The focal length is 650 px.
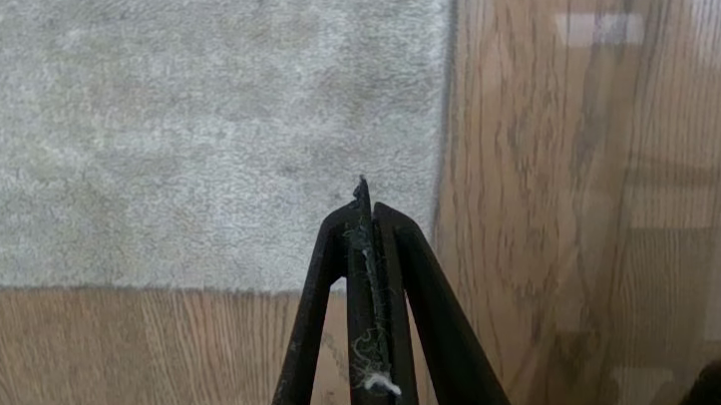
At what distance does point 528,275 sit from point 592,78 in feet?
0.502

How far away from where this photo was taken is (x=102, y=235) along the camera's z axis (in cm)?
47.0

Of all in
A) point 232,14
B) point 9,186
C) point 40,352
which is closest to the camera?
point 232,14

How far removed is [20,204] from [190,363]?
0.604 feet

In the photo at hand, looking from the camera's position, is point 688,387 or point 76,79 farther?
point 688,387

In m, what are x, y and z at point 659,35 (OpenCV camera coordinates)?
(0.200, -0.111, 0.457)

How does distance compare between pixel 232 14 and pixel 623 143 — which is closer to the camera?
pixel 232 14

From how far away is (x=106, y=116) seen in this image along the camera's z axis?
443 mm

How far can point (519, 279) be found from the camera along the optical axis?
513mm

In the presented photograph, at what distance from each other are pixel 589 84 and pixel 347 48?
171mm

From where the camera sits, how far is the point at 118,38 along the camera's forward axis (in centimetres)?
42.7

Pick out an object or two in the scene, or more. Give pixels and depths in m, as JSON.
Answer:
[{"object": "rug", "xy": [74, 89], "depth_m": 0.437}]

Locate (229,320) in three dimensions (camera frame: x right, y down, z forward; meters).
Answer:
(-0.106, 0.096, 0.511)

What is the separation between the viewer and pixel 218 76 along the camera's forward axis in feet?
1.433

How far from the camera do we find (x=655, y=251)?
0.510m

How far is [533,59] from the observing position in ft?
1.504

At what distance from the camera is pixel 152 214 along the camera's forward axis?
0.465 metres
